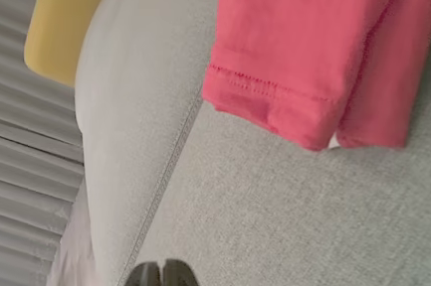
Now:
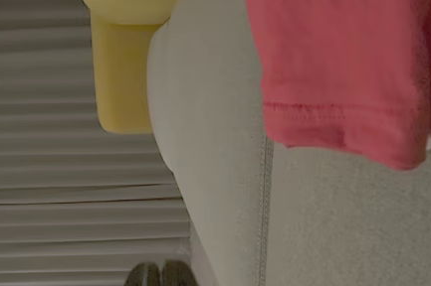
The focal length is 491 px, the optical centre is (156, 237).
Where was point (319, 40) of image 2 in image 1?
[279, 22]
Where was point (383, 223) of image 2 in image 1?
[270, 204]
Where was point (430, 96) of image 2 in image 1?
[350, 96]
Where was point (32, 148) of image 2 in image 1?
out of view
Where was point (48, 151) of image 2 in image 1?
out of view
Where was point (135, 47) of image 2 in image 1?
out of view
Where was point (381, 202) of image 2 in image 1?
[275, 186]
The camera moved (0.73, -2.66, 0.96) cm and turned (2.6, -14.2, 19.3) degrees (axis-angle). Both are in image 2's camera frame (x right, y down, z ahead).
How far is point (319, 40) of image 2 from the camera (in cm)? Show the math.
Match in image 1: (279, 22)
Lens distortion: small
Corrected for the turn = (279, 22) rotated by (-2.6, 14.2, -19.3) degrees = (330, -19)
Shift in y = -19 - 40 = -59 px
Pixels from centre = -19 - 237 = -256 px
Depth = (focal length * move down - pixels from centre * move ahead) / shift = (491 * (-2.66) - (-256) * 0.96) / (-59) = (-1306.06 - (-245.76)) / (-59) = -1060.3 / (-59) = 18.0 cm
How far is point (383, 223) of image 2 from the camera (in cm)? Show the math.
Match in image 1: (270, 204)
Lens distortion: small
Corrected for the turn = (270, 204) rotated by (-2.6, 14.2, -19.3) degrees = (390, 164)
Shift in y = 164 - 223 = -59 px
Pixels from centre = 164 - 237 = -73 px
Depth = (focal length * move down - pixels from centre * move ahead) / shift = (491 * (-2.66) - (-73) * 0.96) / (-59) = (-1306.06 - (-70.08)) / (-59) = -1235.98 / (-59) = 20.9 cm
